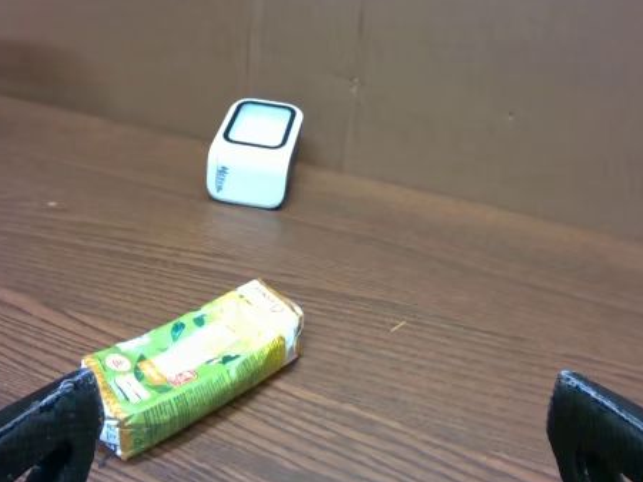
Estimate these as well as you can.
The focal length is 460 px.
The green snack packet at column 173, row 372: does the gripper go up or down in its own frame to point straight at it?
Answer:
down
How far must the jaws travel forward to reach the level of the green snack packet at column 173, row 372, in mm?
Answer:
135 mm
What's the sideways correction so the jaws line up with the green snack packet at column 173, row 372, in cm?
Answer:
left: 8.7 cm
